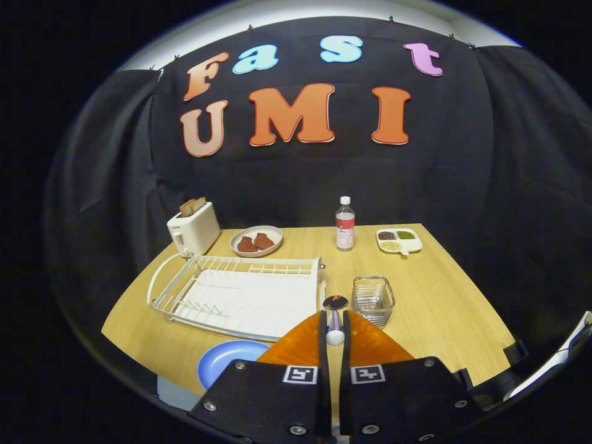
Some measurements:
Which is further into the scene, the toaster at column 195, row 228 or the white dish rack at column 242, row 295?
the toaster
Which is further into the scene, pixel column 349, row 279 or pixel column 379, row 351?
pixel column 349, row 279
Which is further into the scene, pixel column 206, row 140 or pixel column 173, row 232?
pixel column 206, row 140
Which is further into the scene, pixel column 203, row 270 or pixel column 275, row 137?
pixel column 275, row 137
